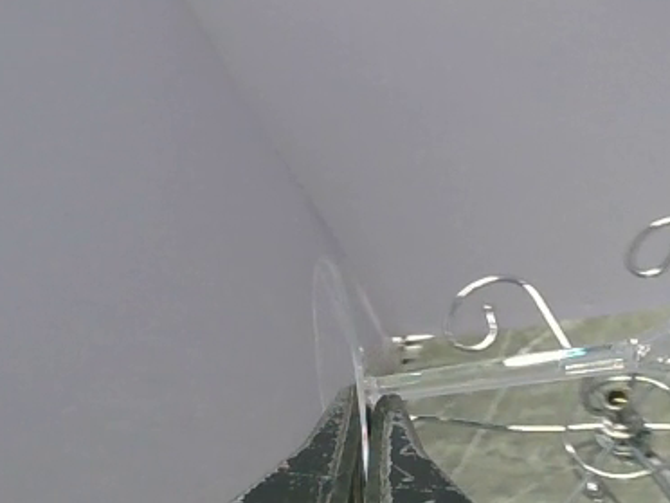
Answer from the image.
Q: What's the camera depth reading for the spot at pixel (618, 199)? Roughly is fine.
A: ~684 millimeters
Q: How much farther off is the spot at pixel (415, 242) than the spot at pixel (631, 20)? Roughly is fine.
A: ~228 millimeters
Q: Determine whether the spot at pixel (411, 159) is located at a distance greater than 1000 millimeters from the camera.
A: No
